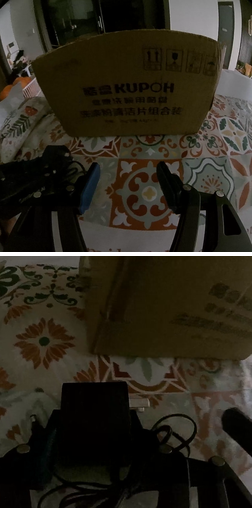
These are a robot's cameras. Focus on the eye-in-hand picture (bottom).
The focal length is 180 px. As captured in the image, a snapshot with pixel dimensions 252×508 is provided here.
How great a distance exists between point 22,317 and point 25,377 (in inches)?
2.67

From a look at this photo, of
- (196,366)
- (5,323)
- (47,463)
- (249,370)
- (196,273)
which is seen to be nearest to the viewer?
(47,463)

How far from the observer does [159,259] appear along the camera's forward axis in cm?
8.2

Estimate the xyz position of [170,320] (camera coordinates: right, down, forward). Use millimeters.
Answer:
(35, -45, 131)

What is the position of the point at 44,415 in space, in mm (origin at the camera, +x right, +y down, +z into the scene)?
(-57, 24, 119)

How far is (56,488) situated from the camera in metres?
0.10

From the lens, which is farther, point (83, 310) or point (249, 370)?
point (249, 370)

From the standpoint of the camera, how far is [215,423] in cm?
16.9

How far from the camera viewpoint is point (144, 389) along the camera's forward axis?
0.518 ft

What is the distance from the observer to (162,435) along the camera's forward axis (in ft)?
0.47

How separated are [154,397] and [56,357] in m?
0.09

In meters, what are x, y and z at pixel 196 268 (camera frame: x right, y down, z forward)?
(0.045, -0.066, 0.089)

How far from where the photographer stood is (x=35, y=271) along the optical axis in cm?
18.6

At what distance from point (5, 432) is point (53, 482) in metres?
0.05

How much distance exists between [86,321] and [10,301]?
0.09 m

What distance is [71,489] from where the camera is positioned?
0.10 metres

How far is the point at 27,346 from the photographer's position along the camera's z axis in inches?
5.44

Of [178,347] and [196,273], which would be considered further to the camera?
[178,347]

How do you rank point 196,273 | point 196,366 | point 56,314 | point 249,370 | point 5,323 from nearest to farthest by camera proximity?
point 196,273 < point 5,323 < point 56,314 < point 196,366 < point 249,370

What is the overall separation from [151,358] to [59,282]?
144mm

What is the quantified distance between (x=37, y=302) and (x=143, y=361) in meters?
0.12

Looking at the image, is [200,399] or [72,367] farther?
[200,399]

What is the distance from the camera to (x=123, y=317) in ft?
0.39
